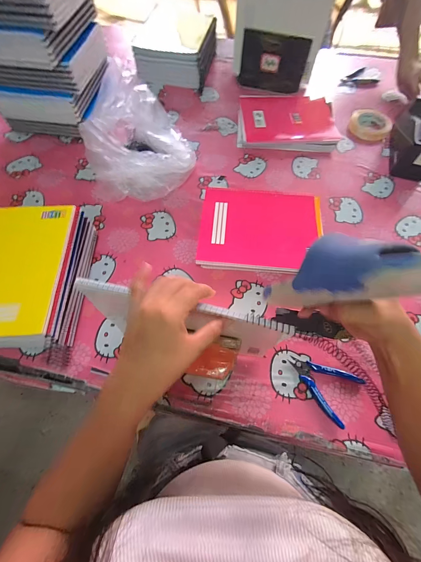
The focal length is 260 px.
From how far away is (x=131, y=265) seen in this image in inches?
21.62

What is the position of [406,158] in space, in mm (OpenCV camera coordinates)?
(470, -293, 625)

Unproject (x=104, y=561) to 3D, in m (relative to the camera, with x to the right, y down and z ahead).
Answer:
(-0.068, 0.181, 0.167)

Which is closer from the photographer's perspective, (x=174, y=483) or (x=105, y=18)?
(x=174, y=483)

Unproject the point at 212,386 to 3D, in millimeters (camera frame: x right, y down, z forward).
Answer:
(3, 178, 438)

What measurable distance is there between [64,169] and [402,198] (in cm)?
84.9

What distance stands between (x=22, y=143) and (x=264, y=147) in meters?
0.673

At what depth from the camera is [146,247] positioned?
0.566 metres

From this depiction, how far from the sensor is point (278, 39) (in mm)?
753

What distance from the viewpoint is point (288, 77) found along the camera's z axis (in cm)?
81.4

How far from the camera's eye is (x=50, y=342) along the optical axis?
40.2cm

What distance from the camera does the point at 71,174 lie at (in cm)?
66.5

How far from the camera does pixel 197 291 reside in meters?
0.262

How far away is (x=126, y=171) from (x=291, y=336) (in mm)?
483

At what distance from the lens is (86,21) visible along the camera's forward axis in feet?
2.034

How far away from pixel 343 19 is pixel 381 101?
785 millimetres

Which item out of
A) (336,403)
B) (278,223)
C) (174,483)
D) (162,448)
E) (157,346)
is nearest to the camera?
(157,346)

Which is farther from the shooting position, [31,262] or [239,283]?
[31,262]

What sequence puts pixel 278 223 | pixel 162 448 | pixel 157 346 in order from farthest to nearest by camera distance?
pixel 278 223
pixel 162 448
pixel 157 346

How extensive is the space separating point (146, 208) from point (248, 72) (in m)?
0.609

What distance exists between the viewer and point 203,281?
0.528 metres

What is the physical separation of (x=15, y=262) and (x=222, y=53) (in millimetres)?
956

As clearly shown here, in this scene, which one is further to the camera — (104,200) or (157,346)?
(104,200)
